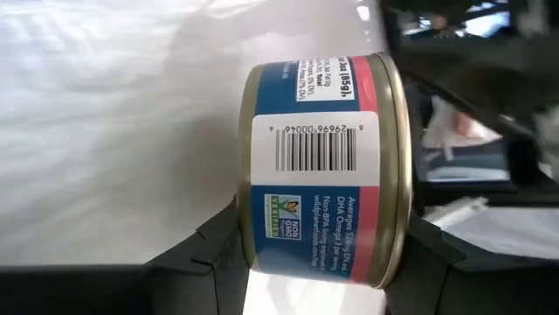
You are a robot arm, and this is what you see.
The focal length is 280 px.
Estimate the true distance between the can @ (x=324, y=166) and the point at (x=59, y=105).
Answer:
9.1 cm
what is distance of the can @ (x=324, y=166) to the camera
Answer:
7.3 cm
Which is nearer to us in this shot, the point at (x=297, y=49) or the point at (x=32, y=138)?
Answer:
the point at (x=32, y=138)
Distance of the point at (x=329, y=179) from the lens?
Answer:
7.3 cm
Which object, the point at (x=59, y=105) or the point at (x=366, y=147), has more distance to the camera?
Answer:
the point at (x=59, y=105)
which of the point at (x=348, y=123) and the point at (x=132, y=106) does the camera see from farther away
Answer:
the point at (x=132, y=106)
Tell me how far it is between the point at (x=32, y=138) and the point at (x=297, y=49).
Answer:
19.3 cm
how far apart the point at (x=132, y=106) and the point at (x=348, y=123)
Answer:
9.0 cm
